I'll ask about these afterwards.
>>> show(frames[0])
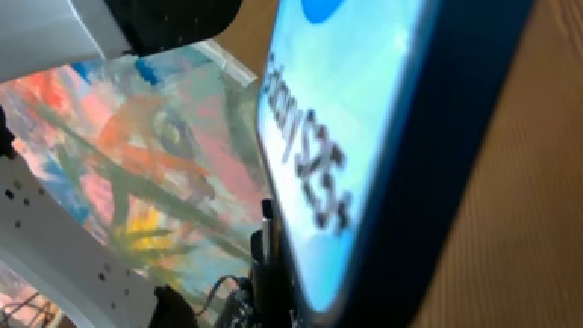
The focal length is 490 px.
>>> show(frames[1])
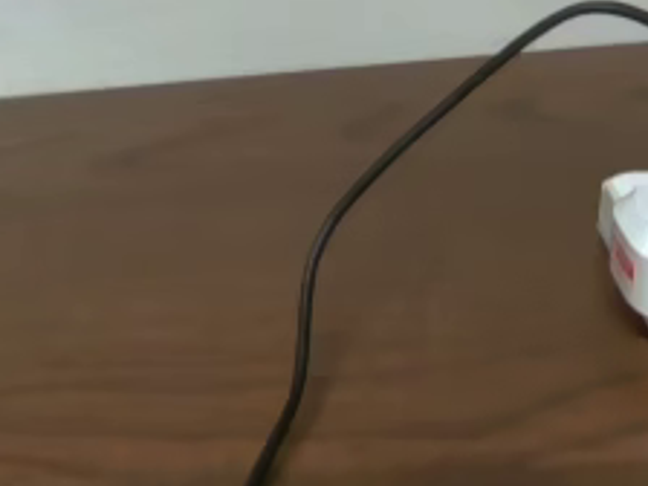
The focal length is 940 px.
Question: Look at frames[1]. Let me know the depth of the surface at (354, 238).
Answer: Depth: 17.4 inches.

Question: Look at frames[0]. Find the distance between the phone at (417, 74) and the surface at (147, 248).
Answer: roughly 56.6 inches

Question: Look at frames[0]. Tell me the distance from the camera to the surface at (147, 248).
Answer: Maybe 54.7 inches.

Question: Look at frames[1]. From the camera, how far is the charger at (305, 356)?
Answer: Its depth is about 14.5 inches.

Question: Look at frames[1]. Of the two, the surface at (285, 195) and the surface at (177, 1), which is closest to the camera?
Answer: Closer: the surface at (285, 195)

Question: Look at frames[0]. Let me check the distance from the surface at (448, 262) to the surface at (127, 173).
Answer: Around 36.7 inches, point to point.

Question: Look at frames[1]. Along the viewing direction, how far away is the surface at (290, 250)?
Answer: Approximately 17.3 inches.

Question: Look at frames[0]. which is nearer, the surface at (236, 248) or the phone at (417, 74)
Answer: Going with the phone at (417, 74).

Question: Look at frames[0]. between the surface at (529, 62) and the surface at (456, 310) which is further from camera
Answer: The more distant is the surface at (529, 62).

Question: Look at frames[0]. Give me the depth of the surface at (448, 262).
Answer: Its depth is about 17.0 inches.

